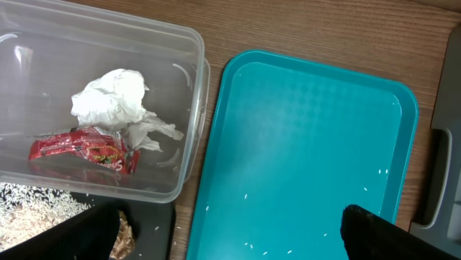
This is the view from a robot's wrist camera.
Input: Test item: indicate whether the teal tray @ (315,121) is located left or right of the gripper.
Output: To line up with the teal tray @ (315,121), the gripper must shift right.
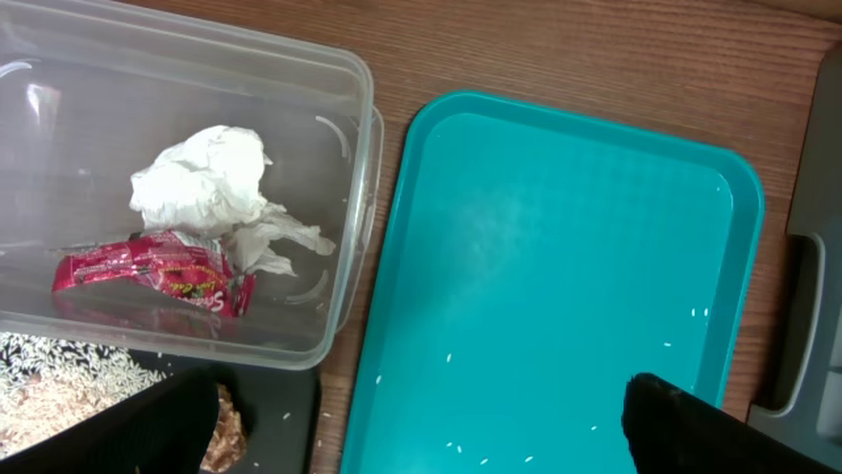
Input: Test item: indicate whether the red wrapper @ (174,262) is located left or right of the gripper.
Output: To line up with the red wrapper @ (174,262), the gripper must shift left.
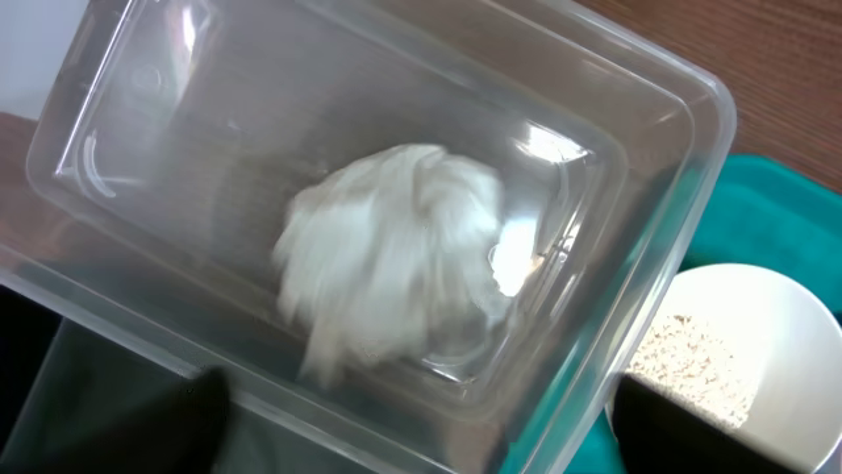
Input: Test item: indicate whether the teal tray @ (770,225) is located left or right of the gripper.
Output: To line up with the teal tray @ (770,225), the gripper must shift right.
